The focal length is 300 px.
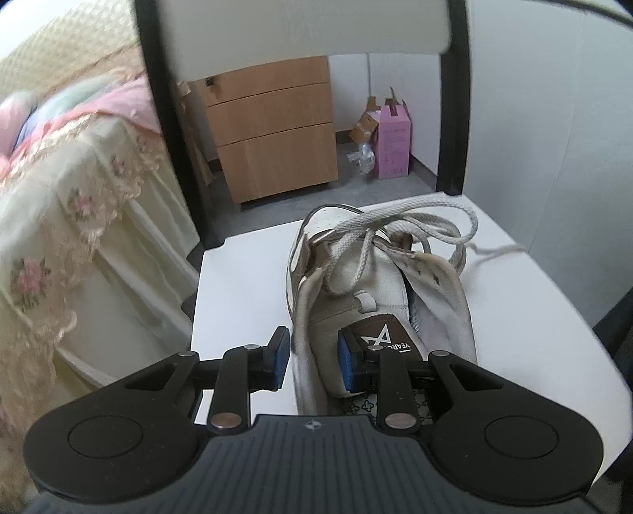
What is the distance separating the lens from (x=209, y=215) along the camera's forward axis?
1.021ft

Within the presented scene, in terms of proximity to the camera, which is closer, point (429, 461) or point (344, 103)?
point (429, 461)

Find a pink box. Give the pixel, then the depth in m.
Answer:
(391, 146), 1.041 m

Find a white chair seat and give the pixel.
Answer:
(245, 285)

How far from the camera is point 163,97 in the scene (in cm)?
22.1

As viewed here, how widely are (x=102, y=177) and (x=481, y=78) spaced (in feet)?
2.876

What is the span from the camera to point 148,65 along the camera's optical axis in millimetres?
196

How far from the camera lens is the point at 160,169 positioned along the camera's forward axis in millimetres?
620

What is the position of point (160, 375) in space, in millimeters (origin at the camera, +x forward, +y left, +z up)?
(78, 47, -35)

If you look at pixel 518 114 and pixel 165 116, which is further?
pixel 518 114

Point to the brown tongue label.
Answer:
(379, 339)

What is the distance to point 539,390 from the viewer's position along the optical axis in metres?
0.164

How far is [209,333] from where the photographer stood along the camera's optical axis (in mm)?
245

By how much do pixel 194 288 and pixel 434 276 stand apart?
21.55 inches

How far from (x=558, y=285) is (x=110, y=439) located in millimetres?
784

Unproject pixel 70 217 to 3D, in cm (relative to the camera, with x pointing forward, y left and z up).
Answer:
(28.5, 31.6, 6.1)

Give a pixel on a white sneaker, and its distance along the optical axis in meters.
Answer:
[395, 285], 0.172 meters

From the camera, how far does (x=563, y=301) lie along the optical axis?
213mm

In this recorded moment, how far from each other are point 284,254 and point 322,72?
2.488 ft

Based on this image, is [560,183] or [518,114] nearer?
[560,183]

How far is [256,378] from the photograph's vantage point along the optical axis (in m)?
0.094

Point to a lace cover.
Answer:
(63, 206)
